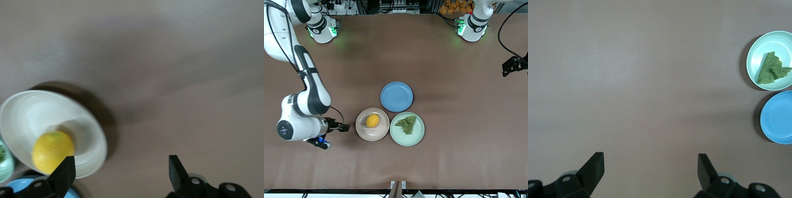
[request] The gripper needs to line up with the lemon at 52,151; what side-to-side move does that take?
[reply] 0.114 m to the left
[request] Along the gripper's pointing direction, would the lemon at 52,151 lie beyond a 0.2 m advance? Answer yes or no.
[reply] no
